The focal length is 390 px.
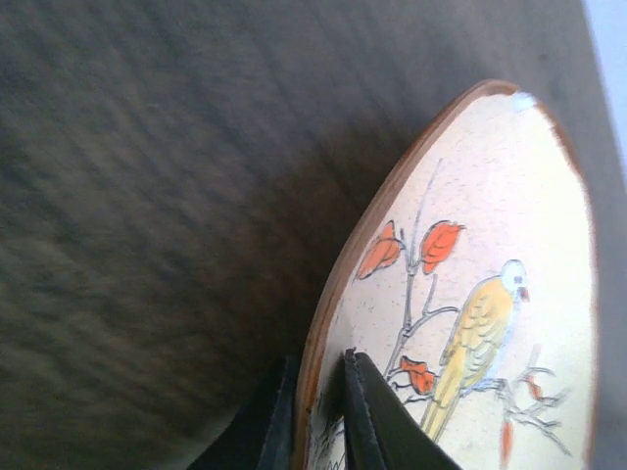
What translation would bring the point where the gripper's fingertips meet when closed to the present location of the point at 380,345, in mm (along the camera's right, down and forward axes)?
(18, -4, 16)

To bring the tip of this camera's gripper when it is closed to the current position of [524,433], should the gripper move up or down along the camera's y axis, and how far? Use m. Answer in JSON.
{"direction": "down", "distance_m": 0.052}

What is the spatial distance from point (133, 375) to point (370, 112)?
0.323 ft

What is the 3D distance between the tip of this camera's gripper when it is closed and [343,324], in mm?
14

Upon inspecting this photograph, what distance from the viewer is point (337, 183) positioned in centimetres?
11.4

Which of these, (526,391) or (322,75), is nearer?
(322,75)

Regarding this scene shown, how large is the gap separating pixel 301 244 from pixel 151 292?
4.1 cm

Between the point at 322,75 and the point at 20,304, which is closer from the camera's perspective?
the point at 20,304

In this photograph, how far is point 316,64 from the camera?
0.108 m

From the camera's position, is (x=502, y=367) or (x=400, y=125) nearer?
(x=400, y=125)

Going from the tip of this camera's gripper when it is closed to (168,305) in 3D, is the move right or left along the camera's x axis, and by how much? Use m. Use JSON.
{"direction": "left", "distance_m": 0.033}

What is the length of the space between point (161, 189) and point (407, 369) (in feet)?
0.290

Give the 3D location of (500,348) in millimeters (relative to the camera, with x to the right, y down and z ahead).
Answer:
(76, 46, 159)

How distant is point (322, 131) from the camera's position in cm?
11.0

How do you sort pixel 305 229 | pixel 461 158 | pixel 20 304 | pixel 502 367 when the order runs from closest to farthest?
pixel 20 304
pixel 305 229
pixel 461 158
pixel 502 367

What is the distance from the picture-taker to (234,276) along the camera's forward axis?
0.092 m

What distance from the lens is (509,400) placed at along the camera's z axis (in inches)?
6.47

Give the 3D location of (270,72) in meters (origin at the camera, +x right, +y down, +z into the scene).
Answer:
(-0.012, -0.043, 0.098)

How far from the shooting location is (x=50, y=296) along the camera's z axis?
0.225 feet

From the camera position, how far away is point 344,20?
0.115 metres

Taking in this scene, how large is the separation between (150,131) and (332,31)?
6.4 cm

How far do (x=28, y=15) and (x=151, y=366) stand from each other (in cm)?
6.9

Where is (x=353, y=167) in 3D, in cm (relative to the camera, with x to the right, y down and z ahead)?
(1.1, -2.2, 11.8)

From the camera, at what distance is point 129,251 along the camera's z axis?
77 millimetres

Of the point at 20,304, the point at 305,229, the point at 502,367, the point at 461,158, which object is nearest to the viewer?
the point at 20,304

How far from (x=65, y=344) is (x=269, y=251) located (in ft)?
0.156

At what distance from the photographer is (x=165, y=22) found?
0.081 m
